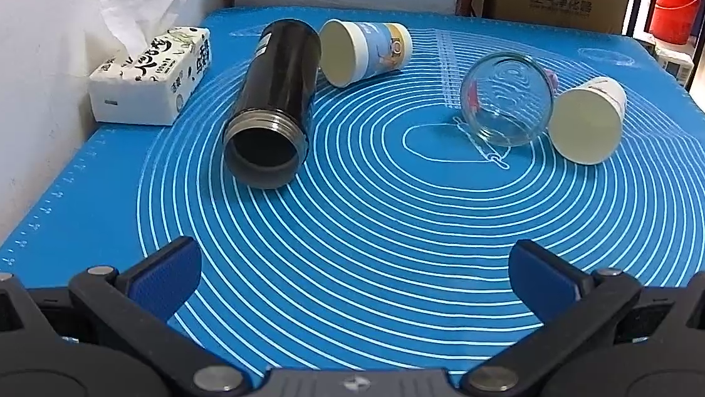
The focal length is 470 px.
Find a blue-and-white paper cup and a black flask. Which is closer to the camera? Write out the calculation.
Blue-and-white paper cup: pixel (366, 51), depth ≈ 46.0 cm
Black flask: pixel (274, 103), depth ≈ 34.1 cm
Depths: 34.1 < 46.0
Closer to the camera: black flask
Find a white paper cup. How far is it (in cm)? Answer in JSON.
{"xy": [588, 128], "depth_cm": 36.6}
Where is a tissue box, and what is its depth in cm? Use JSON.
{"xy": [150, 85], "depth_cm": 39.1}
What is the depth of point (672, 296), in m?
0.080
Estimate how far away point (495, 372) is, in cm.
6.2
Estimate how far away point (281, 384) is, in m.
0.058
